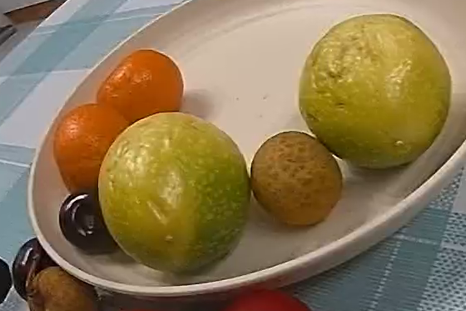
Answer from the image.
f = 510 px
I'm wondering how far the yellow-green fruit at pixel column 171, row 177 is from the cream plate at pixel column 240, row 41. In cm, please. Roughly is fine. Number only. 16
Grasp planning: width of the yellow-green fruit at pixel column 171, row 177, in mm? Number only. 47
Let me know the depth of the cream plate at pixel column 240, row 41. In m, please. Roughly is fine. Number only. 0.27
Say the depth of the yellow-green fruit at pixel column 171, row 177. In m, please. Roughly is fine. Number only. 0.14
